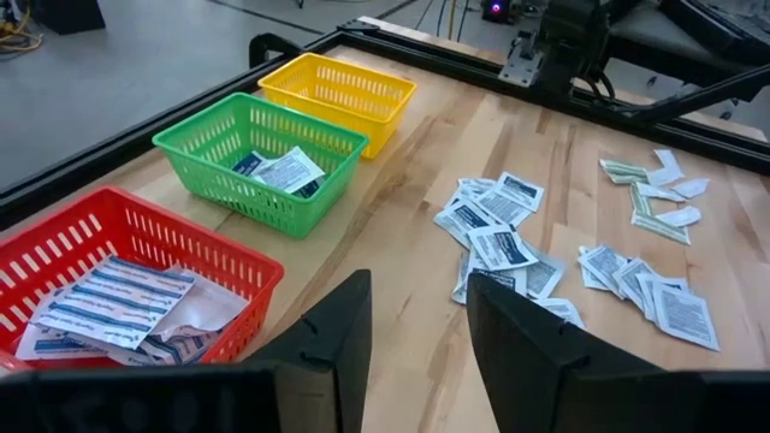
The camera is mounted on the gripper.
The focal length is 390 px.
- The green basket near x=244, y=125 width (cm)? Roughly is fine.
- 15 centimeters
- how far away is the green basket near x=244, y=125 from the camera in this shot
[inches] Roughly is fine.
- 16 inches
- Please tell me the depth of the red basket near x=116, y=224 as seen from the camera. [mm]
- 277 millimeters
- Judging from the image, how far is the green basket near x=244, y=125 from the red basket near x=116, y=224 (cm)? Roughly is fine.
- 17 centimeters
